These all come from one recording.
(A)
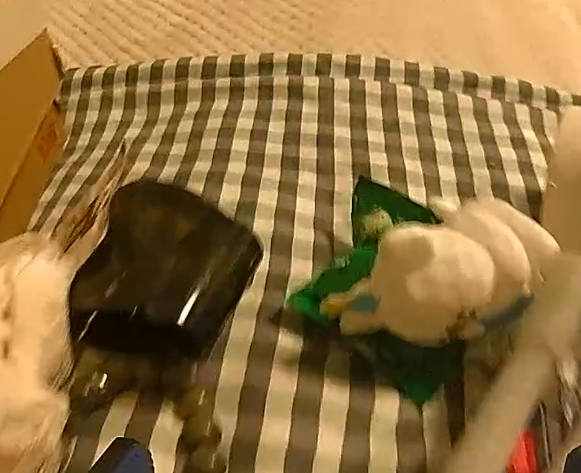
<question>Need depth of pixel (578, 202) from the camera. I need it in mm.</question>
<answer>approximately 163 mm</answer>
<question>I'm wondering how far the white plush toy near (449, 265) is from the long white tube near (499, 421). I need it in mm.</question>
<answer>approximately 48 mm</answer>
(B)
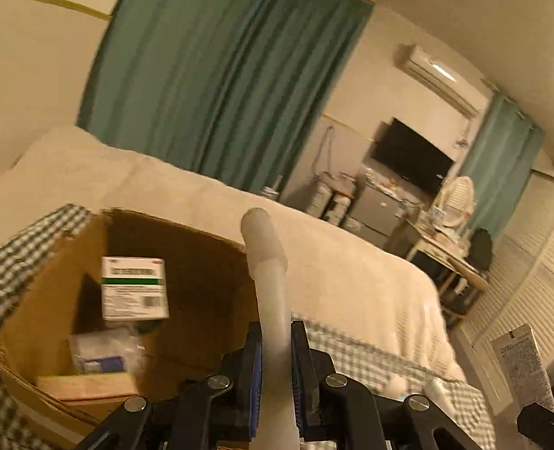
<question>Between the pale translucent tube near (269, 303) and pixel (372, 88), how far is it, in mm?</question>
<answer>approximately 2418 mm</answer>
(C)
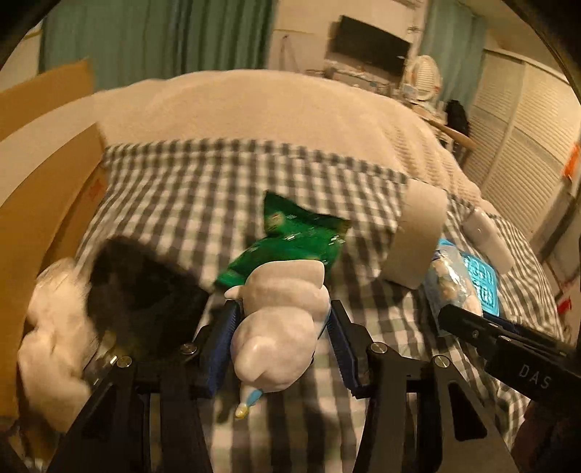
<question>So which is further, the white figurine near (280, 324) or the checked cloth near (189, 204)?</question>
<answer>the checked cloth</answer>
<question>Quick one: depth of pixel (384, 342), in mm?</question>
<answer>approximately 121 mm</answer>
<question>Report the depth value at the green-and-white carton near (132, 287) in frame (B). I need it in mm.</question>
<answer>approximately 268 mm</answer>
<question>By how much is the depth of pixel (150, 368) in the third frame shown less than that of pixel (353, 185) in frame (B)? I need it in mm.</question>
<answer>2004 mm</answer>
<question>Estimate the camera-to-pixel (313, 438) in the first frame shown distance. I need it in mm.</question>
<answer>approximately 149 mm</answer>
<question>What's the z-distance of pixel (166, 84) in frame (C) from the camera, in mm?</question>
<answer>approximately 321 mm</answer>
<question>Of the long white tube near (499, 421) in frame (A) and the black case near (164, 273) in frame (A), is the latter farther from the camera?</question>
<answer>yes</answer>
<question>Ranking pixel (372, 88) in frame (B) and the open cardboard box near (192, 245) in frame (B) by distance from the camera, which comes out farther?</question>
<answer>pixel (372, 88) in frame (B)</answer>
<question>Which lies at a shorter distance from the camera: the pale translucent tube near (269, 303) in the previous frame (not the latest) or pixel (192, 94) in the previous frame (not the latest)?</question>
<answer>the pale translucent tube near (269, 303) in the previous frame (not the latest)</answer>
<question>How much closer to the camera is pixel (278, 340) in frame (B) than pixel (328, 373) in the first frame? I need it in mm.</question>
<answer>63 mm</answer>
